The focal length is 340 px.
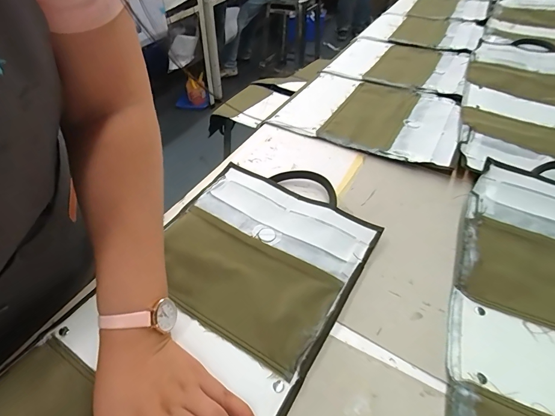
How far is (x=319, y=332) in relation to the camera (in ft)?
1.112

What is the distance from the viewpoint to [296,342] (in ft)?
1.083

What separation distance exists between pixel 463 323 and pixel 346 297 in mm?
116

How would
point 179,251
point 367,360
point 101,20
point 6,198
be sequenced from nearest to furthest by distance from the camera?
point 6,198 < point 101,20 < point 367,360 < point 179,251

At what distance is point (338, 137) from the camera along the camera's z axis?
23.22 inches

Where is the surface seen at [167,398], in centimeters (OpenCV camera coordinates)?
(-8.7, 15.1, 26.2)

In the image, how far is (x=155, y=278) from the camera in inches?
11.30

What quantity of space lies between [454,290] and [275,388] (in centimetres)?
22.0

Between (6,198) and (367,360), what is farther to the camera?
(367,360)

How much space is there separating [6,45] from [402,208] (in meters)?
0.460

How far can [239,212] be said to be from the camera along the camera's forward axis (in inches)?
17.85

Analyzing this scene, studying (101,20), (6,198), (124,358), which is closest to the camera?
(6,198)

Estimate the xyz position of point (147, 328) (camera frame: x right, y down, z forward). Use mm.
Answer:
(-110, 102, 279)

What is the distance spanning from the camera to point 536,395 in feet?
1.039

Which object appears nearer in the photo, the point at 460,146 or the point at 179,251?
the point at 179,251

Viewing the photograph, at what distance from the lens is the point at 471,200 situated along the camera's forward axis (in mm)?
469

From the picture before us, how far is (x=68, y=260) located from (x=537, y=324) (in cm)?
49.3

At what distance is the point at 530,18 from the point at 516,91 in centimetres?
49.2

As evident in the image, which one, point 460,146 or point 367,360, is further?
point 460,146

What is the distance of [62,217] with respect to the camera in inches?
12.83

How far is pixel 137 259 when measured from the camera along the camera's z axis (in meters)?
0.279

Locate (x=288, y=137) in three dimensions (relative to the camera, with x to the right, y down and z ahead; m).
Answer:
(0.017, -0.123, 0.600)

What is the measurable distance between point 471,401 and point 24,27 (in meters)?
0.418
